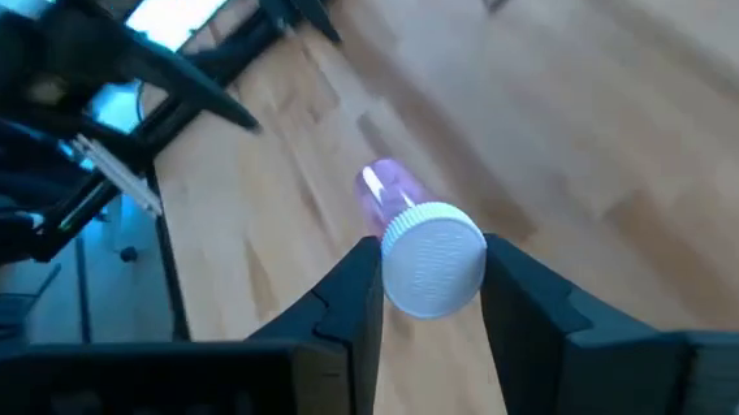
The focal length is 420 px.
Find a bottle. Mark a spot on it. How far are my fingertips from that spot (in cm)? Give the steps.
Where the fingertips would meet: at (433, 253), depth ≈ 10.9 cm
Bottle: at (428, 233), depth ≈ 9.5 cm
Forward = object depth − fingertip depth = 9.5 − 10.9 = -1.4 cm
Right of the fingertips ≈ -0.2 cm
Down from the fingertips ≈ -0.7 cm
Distance = √(forward² + right² + down²) = √((-1.4)² + (-0.2)² + (-0.7)²) = 1.6 cm
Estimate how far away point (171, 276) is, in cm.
55.3
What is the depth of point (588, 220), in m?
0.340
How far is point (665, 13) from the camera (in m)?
0.363
